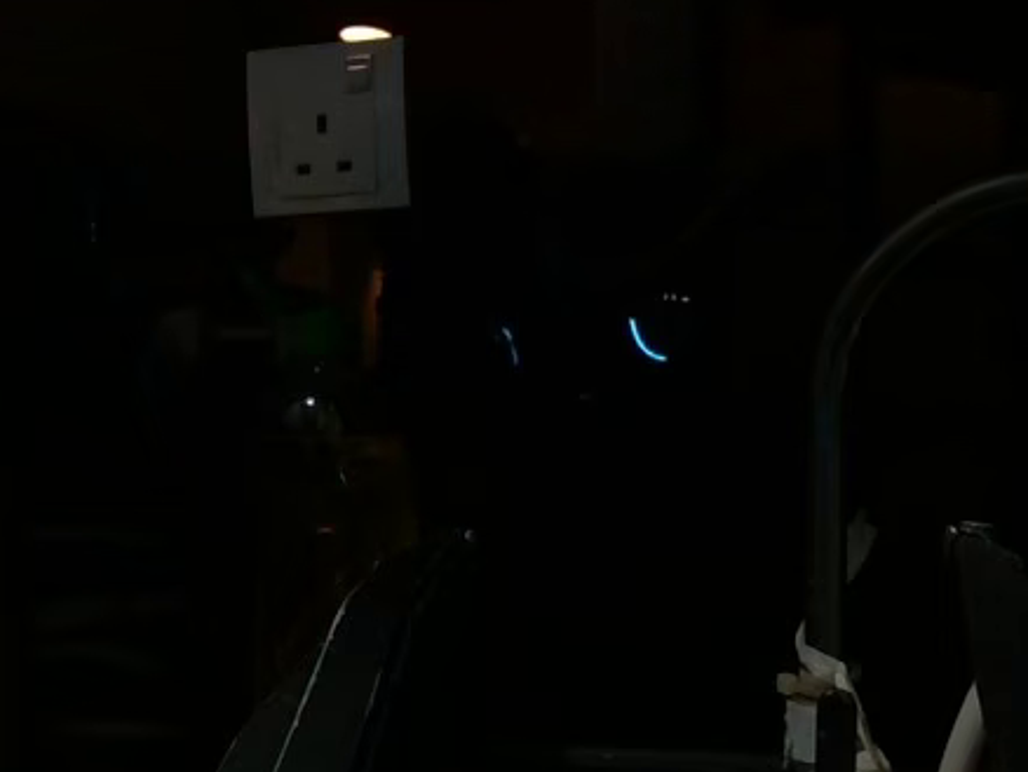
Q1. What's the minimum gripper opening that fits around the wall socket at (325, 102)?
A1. 79 mm

